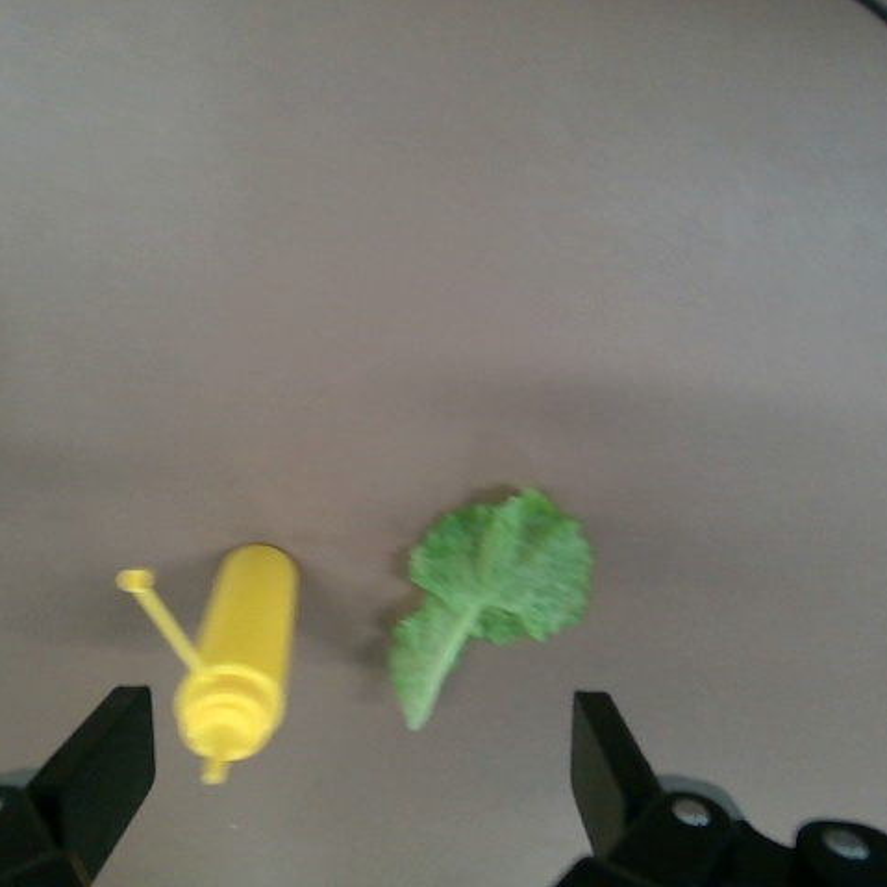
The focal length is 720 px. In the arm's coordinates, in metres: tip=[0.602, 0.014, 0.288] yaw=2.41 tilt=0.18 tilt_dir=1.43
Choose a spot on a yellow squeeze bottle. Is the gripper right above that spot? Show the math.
Yellow squeeze bottle: at (236, 654)
Spot straight below the gripper: (346, 423)
Error right in the image: about -0.058 m
Error up in the image: about -0.085 m
Image right, in the arm's axes = (cos(yaw), sin(yaw)) = (cos(2.41), sin(2.41)) = (-0.744, 0.668)
Image up, in the arm's axes = (-sin(yaw), cos(yaw)) = (-0.668, -0.744)
Move = error right * image right + error up * image up = -0.058 * (-0.744, 0.668) + (-0.085) * (-0.668, -0.744) = (0.100, 0.024) m
Goal = tip + move = (0.602, 0.014) + (0.100, 0.024) = (0.702, 0.038) m
Distance to move = sqrt(0.100^2 + 0.024^2) = 0.103 m
Lined up (within 0.02 m)? 0.103 >= 0.02, so no
